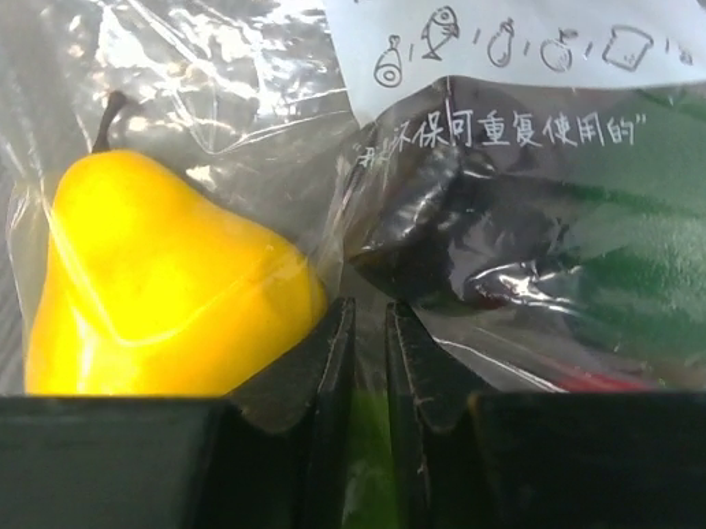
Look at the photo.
left or right from the gripper to the white label at pixel (569,0) = right
the white label at pixel (569,0) ahead of fingertips along the gripper's axis = 5cm
